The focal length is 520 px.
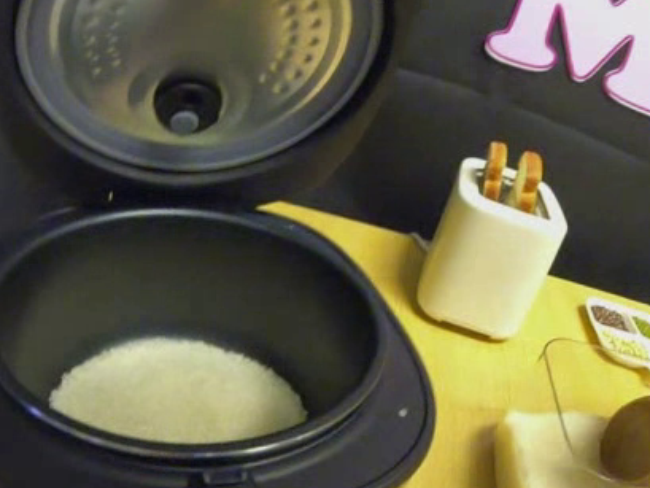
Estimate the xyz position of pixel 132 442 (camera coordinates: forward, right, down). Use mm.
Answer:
(155, -67, 77)

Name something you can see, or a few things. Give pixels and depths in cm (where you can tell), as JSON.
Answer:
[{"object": "rice cooker", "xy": [191, 453], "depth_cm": 15.8}, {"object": "clear container", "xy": [588, 379]}]

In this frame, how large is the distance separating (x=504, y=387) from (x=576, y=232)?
1.454 feet

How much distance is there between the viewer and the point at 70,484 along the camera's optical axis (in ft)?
0.446

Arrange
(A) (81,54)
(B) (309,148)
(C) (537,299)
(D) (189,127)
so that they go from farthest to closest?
1. (C) (537,299)
2. (B) (309,148)
3. (D) (189,127)
4. (A) (81,54)

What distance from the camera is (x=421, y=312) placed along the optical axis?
1.893ft

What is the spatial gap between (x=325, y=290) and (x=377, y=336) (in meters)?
0.069

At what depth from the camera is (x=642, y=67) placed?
0.666 metres

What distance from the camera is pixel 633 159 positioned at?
2.401 ft

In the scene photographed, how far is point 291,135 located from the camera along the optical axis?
325mm

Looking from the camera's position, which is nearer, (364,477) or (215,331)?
(364,477)

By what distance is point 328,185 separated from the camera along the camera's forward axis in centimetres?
80.4

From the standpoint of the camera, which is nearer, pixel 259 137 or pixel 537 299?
pixel 259 137

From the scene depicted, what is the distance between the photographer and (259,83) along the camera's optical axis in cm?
29.7

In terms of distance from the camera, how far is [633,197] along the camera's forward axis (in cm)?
75.7

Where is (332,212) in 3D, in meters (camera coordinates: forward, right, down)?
(0.819, 0.013, -0.059)

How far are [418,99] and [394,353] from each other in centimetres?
59.5

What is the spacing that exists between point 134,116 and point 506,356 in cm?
46.0
